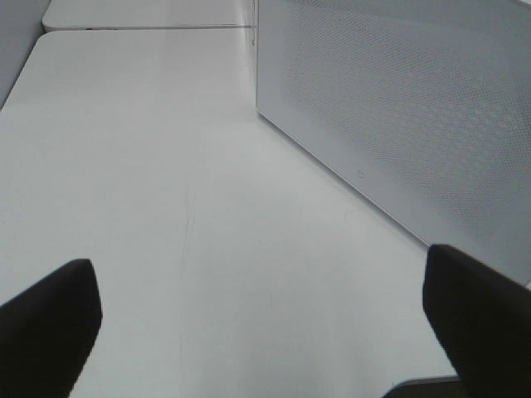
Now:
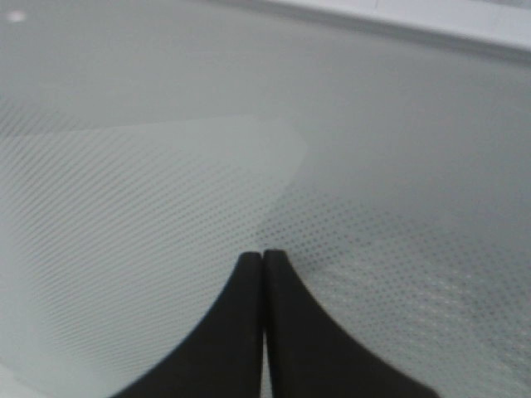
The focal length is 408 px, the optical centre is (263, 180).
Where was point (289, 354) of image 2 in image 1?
on the gripper
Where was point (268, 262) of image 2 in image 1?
on the gripper
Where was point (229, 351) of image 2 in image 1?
on the gripper
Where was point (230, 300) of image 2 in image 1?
on the gripper
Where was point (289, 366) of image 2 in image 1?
on the gripper
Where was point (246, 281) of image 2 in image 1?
on the gripper
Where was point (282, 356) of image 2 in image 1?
on the gripper
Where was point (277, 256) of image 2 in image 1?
on the gripper
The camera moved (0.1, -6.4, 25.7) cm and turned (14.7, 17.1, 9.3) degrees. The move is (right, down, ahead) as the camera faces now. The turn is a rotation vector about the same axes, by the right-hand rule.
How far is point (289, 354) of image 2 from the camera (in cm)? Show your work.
Match in image 1: it moves with the camera, so can't triangulate
Estimated depth ≈ 7.0 cm
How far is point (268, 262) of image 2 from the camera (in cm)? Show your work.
Match in image 1: it moves with the camera, so can't triangulate
Estimated depth ≈ 10.8 cm
